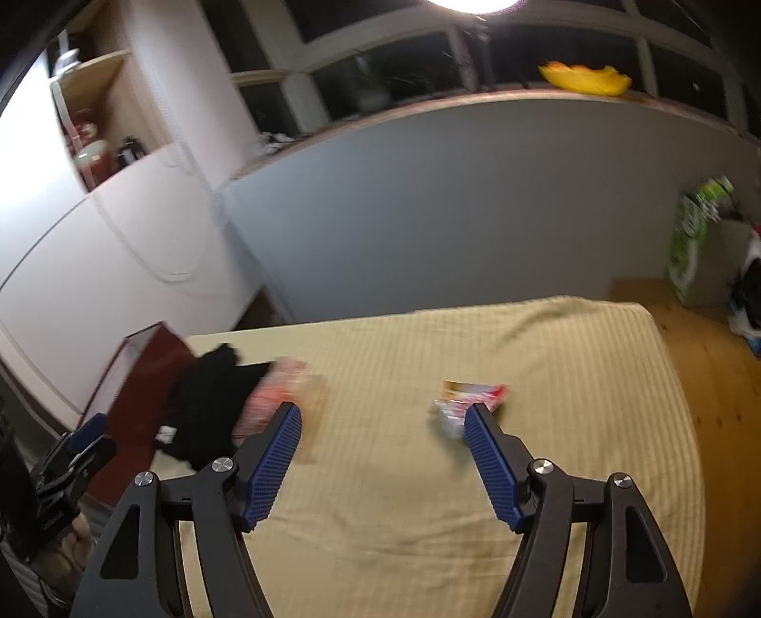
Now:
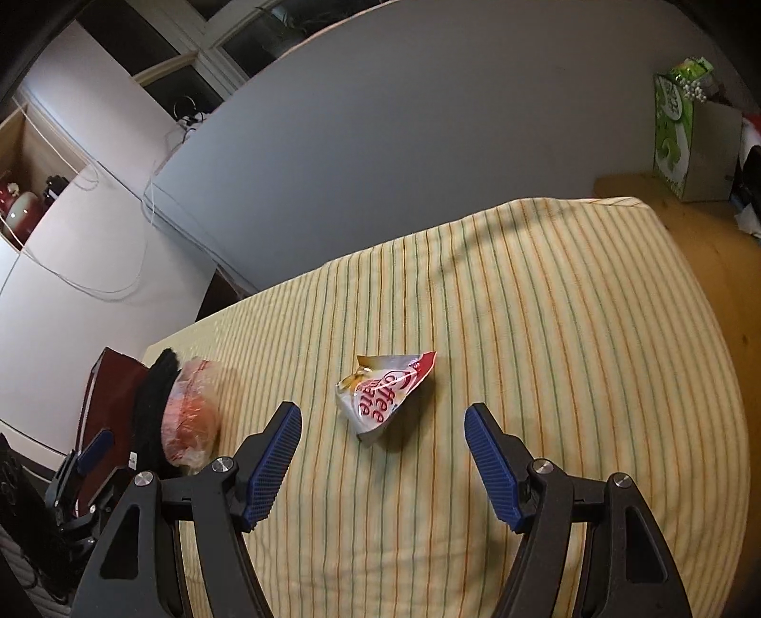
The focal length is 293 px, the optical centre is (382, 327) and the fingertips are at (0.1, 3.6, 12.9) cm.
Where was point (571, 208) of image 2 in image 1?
[596, 308]
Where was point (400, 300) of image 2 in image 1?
[478, 349]
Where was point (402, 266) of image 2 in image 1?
[479, 327]
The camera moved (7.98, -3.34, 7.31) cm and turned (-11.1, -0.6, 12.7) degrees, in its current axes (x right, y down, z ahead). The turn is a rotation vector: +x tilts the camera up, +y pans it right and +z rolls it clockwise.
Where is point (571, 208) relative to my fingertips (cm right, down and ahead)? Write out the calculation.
In image 1: (596, 308)
Lens distortion: too large to triangulate
Estimated depth ≈ 15.7 cm
Right of the camera ≈ 12.9 cm
Down from the camera ≈ -8.1 cm
From the fingertips = (right, down, depth) - fingertips = (12.9, -8.1, 15.7) - (0.1, 3.6, 12.9) = (12.8, -11.7, 2.8) cm
Between the fingers? no
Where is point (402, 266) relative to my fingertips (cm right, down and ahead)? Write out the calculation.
In image 1: (479, 327)
Lens distortion: too large to triangulate
Estimated depth ≈ 20.3 cm
Right of the camera = (x - centre x) × depth / focal length = (402 - 382) × 20.3 / 293 = 1.4 cm
Down from the camera = (y - centre y) × depth / focal length = (266 - 327) × 20.3 / 293 = -4.2 cm
From the fingertips = (right, down, depth) - fingertips = (1.4, -4.2, 20.3) - (0.1, 3.6, 12.9) = (1.3, -7.8, 7.4) cm
Between the fingers? no
